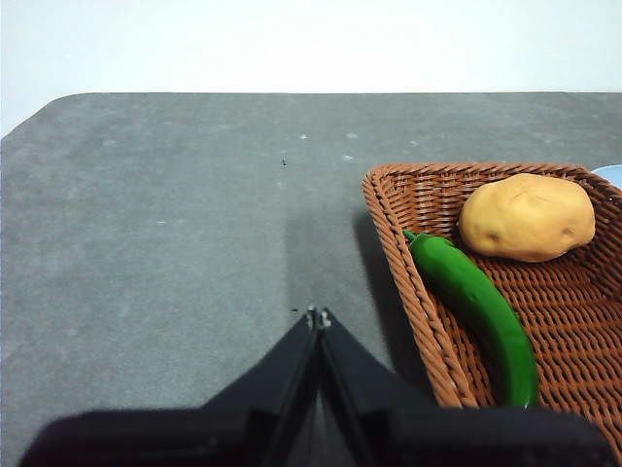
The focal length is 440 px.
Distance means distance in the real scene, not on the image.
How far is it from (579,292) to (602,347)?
0.170 ft

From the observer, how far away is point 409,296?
0.738 ft

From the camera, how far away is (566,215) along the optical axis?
30.1 centimetres

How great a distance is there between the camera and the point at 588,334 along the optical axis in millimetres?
274

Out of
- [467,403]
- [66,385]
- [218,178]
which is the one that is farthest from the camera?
[218,178]

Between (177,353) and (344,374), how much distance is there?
205 mm

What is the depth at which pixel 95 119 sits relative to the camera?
0.612 meters

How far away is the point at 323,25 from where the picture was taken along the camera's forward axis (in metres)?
0.702

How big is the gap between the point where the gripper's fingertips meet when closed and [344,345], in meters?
0.029

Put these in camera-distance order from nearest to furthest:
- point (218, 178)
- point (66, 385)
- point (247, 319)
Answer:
point (66, 385)
point (247, 319)
point (218, 178)

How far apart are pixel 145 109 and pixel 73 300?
16.73 inches

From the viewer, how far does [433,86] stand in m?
0.776

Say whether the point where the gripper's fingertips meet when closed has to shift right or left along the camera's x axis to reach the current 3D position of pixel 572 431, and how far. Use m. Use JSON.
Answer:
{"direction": "right", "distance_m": 0.031}

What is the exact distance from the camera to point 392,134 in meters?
0.596

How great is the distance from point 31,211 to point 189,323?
21.8 centimetres

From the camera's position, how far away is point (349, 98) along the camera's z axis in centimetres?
73.2

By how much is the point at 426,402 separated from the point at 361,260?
27.6 cm

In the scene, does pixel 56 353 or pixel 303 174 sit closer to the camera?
pixel 56 353

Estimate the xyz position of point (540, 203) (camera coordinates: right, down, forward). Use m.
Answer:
(0.151, -0.021, 0.301)

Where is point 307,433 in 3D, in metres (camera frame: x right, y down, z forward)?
(-0.003, 0.049, 0.109)

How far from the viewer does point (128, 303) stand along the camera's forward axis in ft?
0.999

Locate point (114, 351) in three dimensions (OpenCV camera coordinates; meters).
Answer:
(-0.123, 0.071, 0.268)

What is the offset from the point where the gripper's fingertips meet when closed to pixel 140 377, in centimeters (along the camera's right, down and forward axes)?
(-10.2, 5.5, 12.1)

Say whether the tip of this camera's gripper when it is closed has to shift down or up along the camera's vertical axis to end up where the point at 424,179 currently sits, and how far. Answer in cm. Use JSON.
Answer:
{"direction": "up", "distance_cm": 7.1}

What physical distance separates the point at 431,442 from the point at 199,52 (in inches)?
29.41

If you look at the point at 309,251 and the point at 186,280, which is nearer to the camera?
the point at 186,280

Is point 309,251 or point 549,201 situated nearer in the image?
point 549,201
